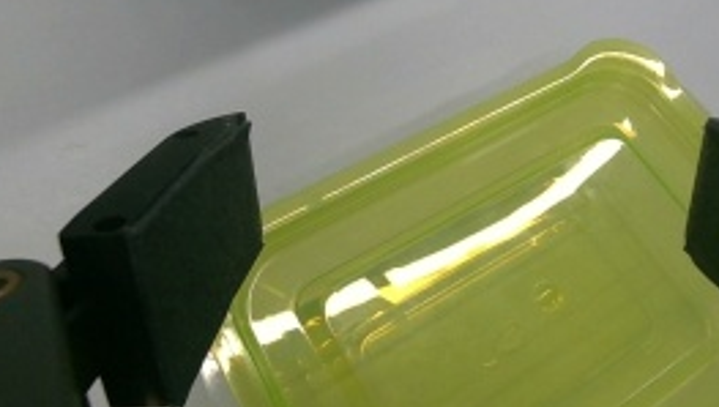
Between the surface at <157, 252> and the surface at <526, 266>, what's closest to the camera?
The surface at <157, 252>.

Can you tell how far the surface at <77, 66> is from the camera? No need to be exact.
236 mm.

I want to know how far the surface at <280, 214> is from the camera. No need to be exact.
207 mm.

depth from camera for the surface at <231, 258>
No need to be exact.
100 mm.

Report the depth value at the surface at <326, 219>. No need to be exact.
206 mm.

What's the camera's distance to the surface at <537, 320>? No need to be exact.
191 mm.

